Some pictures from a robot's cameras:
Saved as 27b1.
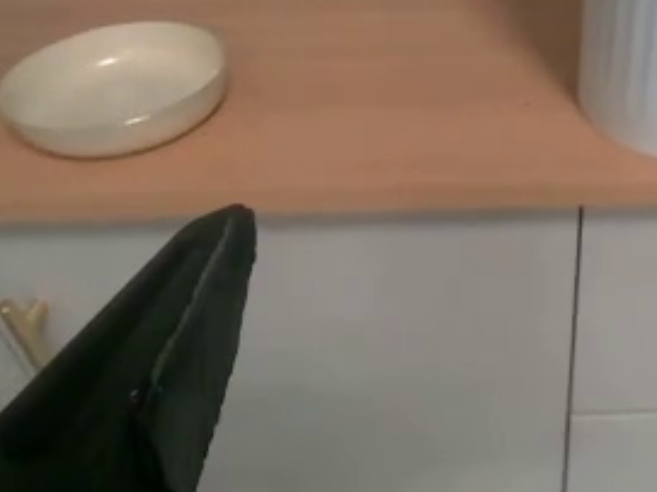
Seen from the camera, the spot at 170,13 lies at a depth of 62.9 centimetres.
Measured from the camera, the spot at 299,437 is 63.6 centimetres away.
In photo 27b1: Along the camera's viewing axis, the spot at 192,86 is 52.7 centimetres out.
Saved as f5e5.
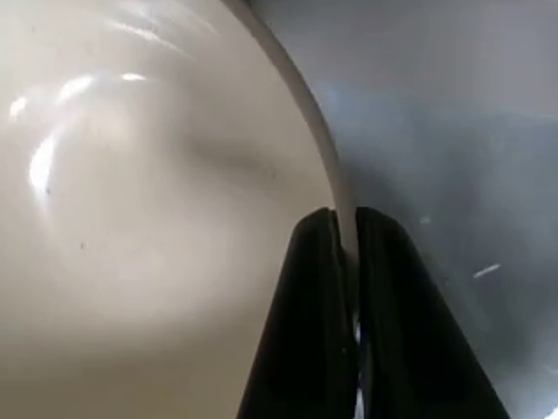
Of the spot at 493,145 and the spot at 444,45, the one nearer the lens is the spot at 444,45.
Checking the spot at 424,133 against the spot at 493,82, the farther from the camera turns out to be the spot at 424,133.
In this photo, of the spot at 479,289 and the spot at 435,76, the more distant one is the spot at 479,289.
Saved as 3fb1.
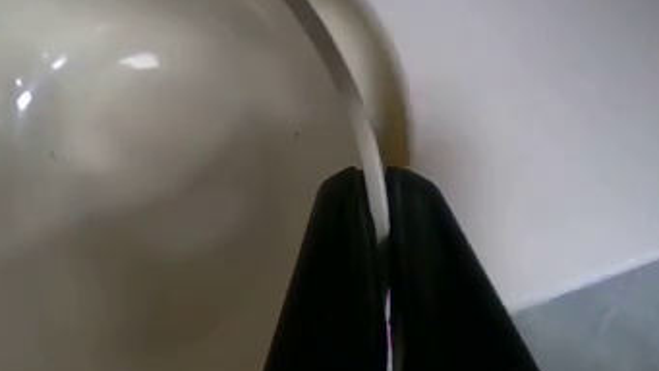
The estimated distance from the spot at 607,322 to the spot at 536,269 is 42.6 centimetres.
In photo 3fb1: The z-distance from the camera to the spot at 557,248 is 19.2 centimetres.
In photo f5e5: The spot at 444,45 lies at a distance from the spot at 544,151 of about 17.6 centimetres.
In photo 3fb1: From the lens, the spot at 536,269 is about 19.3 centimetres away.
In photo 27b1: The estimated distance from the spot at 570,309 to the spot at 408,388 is 13.9 centimetres.
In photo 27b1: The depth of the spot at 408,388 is 57.1 centimetres.
